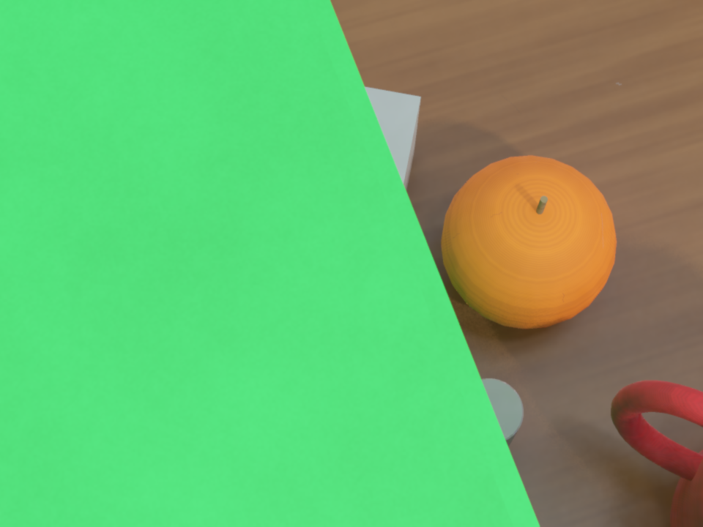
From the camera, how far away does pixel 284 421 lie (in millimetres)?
211

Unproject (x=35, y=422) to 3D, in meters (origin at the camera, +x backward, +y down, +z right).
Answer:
(-0.211, 0.026, -0.052)

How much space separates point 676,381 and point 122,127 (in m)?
0.297

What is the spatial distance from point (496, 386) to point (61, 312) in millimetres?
246

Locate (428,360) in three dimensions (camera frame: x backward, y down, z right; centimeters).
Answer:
(-21.5, 1.6, 1.3)

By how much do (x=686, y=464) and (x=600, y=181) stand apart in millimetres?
122

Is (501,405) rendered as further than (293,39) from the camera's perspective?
Yes

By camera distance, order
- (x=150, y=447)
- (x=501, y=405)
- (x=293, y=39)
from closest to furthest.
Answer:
(x=150, y=447)
(x=293, y=39)
(x=501, y=405)

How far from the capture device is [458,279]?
0.447m

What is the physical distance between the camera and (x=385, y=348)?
0.216 metres

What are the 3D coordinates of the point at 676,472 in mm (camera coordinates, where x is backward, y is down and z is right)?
(-434, 71, 111)

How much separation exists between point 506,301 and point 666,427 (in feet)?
0.268

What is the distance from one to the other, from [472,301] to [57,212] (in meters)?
0.246

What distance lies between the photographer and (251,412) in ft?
0.694

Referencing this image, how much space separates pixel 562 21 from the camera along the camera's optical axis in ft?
1.719

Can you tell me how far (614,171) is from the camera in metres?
0.500

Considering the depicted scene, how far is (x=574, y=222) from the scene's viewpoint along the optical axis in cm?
43.2

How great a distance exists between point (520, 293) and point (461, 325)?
48mm

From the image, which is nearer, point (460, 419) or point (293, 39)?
point (460, 419)

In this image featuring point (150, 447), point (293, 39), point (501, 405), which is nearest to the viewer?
point (150, 447)

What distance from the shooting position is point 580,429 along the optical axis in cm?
46.3

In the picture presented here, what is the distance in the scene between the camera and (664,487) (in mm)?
456
